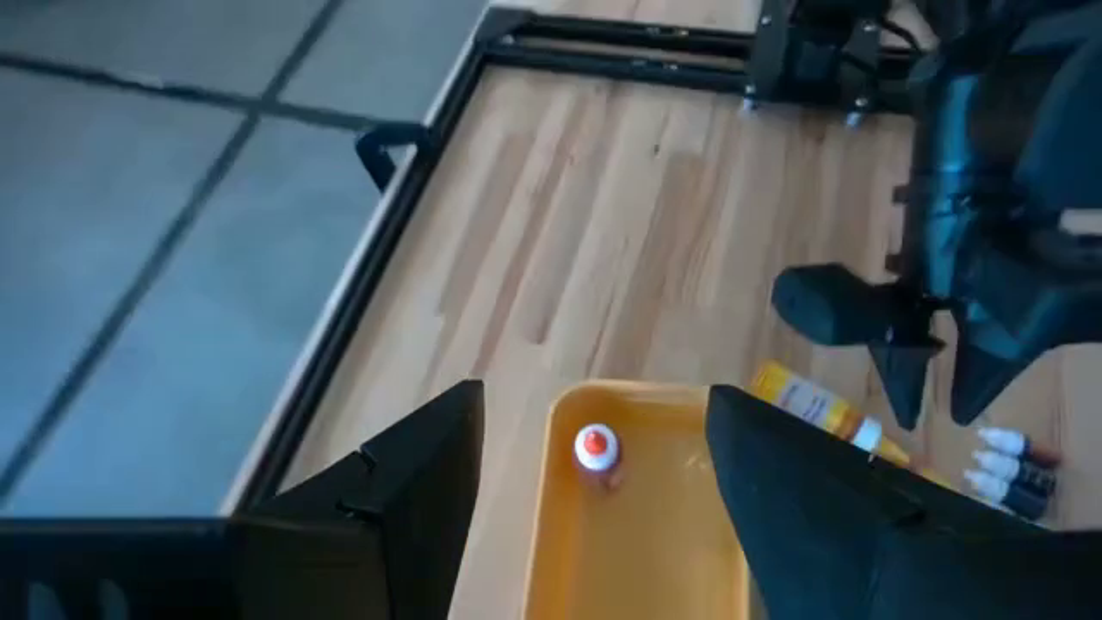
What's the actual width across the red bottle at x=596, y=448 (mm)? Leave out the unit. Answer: 29
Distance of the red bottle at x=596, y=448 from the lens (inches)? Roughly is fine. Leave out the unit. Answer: 14
